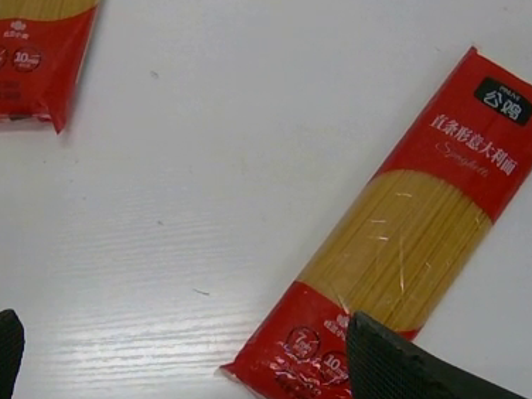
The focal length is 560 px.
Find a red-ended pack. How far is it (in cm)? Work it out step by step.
Pixel: (418, 221)
Endpoints: (347, 211), (452, 282)
Size in pixels = sqrt((452 - 347)^2 + (282 - 211)^2) = 127 px
Real size ≈ 8.0 cm
Distance from the camera = focal length * real size / size in pixels = 560 * 8.0 / 127 = 35.3 cm
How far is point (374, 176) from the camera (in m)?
0.380
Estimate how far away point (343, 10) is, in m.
0.423
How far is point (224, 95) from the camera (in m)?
0.410
